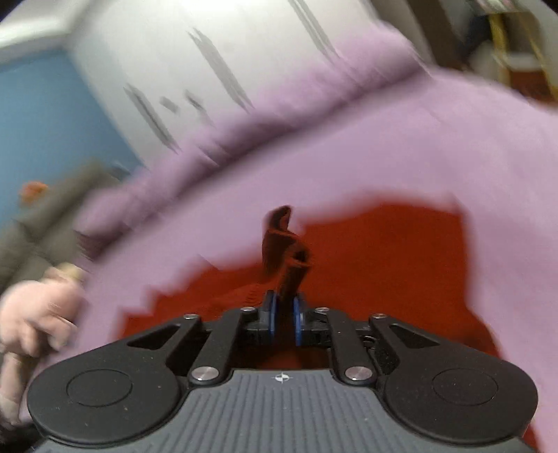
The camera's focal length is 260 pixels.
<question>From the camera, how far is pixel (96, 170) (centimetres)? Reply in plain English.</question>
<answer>It's roughly 149.9 cm from the lens.</answer>
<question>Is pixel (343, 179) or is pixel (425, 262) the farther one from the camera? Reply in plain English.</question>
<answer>Pixel (343, 179) is more distant.</answer>
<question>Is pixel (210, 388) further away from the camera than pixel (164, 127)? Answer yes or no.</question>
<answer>no</answer>
